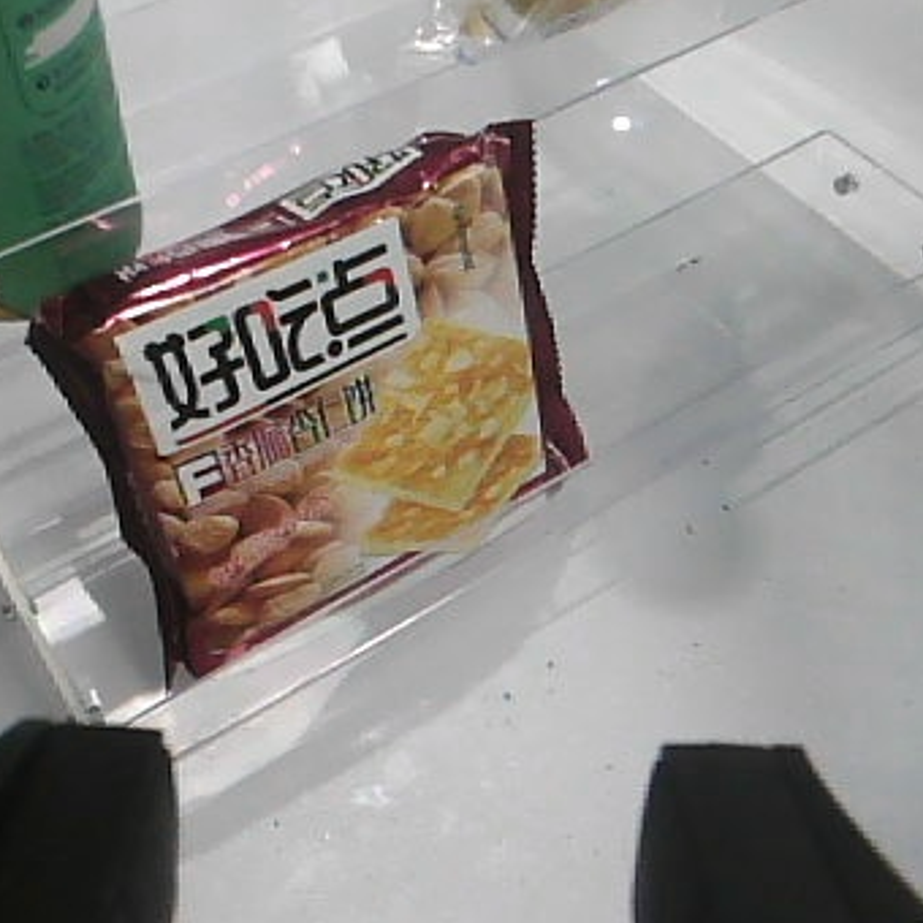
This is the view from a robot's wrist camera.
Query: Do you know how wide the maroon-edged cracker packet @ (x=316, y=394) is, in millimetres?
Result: roughly 137 millimetres
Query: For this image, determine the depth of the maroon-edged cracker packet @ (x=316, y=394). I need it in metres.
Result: I'd estimate 0.350 metres.
